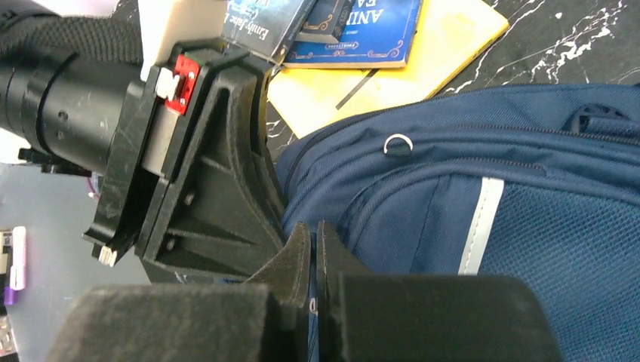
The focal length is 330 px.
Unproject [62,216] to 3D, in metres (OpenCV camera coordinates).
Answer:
(-0.466, 0.057, 0.583)

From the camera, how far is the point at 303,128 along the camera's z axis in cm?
36.7

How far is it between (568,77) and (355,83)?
0.611 feet

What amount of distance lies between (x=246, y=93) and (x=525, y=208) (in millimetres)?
118

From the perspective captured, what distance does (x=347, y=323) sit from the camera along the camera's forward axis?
0.101 ft

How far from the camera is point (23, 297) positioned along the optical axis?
0.620 m

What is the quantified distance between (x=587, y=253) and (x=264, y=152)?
144 millimetres

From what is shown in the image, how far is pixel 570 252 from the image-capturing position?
5.07 inches

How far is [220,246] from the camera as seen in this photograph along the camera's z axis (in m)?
0.160

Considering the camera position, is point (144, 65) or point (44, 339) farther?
point (44, 339)

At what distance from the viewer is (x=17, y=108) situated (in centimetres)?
12.4

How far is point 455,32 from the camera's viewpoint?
30.4 cm

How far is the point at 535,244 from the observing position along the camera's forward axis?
13.1 centimetres

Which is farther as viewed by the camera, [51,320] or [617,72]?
[51,320]

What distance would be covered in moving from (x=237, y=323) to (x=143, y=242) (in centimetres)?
13.7

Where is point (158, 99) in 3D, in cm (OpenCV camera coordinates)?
(-5.6, -2.9, 11.1)

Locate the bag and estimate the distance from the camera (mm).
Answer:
(527, 226), 130 mm

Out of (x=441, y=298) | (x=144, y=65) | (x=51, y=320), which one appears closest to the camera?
(x=441, y=298)
